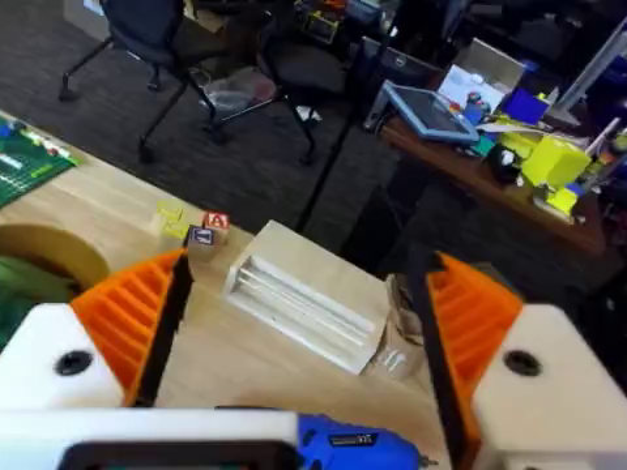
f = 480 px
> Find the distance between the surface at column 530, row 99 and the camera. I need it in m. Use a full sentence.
Measured from the camera, the surface at column 530, row 99 is 1.180 m away.
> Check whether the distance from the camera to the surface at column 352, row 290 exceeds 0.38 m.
Yes
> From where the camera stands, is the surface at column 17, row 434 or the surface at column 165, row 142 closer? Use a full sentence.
Looking at the surface at column 17, row 434 and the surface at column 165, row 142, what sits nearer the lens is the surface at column 17, row 434.
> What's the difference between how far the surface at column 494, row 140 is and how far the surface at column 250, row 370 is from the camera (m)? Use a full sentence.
The depth of the surface at column 494, row 140 exceeds that of the surface at column 250, row 370 by 0.674 m.
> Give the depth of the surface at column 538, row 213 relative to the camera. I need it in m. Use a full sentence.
The surface at column 538, row 213 appears at a camera distance of 1.038 m.
